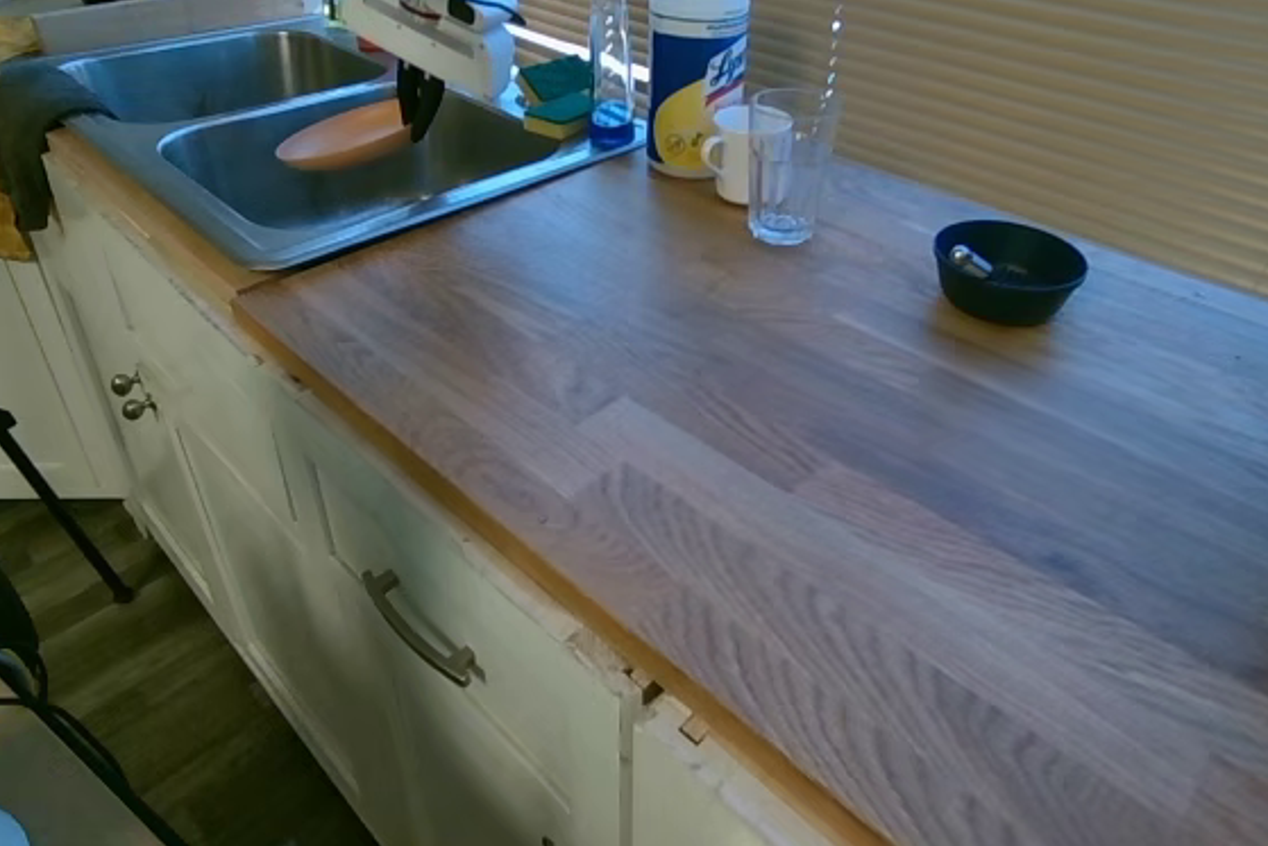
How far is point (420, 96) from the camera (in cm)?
96.8
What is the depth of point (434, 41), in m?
0.91
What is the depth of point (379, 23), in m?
0.94
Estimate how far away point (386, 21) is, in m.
0.93
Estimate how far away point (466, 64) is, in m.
0.91
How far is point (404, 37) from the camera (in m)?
0.93
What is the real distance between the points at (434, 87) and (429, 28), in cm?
6.7
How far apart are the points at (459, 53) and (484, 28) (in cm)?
5.6
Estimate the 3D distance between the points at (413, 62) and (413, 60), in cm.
1.1
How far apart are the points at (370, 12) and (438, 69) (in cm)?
9.6
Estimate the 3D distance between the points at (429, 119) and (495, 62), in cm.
14.5
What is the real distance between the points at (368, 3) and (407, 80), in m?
0.09
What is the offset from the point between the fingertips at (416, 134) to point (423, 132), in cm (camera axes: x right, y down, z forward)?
1.0, -0.1, -0.9
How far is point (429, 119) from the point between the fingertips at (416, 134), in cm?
2.9
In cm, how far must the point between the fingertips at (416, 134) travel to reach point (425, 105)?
5.3
